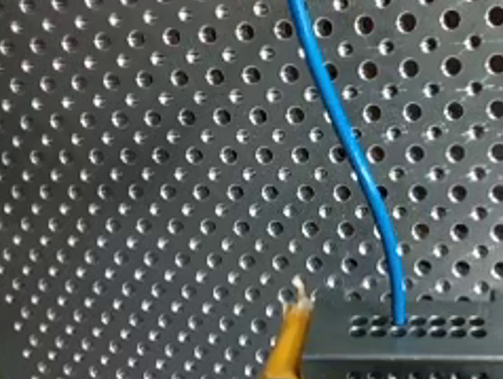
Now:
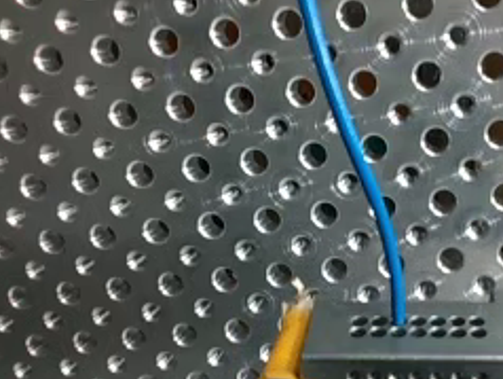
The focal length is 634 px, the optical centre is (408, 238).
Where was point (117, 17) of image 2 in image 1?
[320, 212]
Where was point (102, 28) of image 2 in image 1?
[310, 217]
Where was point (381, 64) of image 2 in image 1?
[473, 259]
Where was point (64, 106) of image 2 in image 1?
[280, 254]
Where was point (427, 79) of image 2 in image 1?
[501, 268]
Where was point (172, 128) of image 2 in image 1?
[342, 275]
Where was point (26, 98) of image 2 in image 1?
[257, 246]
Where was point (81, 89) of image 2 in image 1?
[291, 246]
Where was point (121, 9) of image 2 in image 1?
[323, 207]
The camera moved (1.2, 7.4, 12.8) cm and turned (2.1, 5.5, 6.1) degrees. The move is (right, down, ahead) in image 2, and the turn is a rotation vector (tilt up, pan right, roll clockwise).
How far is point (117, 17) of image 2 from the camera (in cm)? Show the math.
Match in image 1: (320, 212)
Lens distortion: small
Corrected for the turn = (320, 212) rotated by (-2.1, -5.5, -6.1) degrees = (256, 248)
Disparity in y = 248 − 17 = 231 px
Pixels from centre = 248 − 238 = 10 px
Depth = (focal length × move down − pixels from centre × move ahead) / disparity = (634 × 7.4 − 10 × 12.8) / 231 = (4691.6 − 128) / 231 = 4563.6 / 231 = 19.8 cm
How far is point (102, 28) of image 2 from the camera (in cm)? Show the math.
Match in image 1: (310, 217)
Lens distortion: small
Corrected for the turn = (310, 217) rotated by (-2.1, -5.5, -6.1) degrees = (246, 254)
Disparity in y = 254 − 28 = 226 px
Pixels from centre = 254 − 238 = 16 px
Depth = (focal length × move down − pixels from centre × move ahead) / disparity = (634 × 7.4 − 16 × 12.8) / 226 = (4691.6 − 204.8) / 226 = 4486.8 / 226 = 19.9 cm
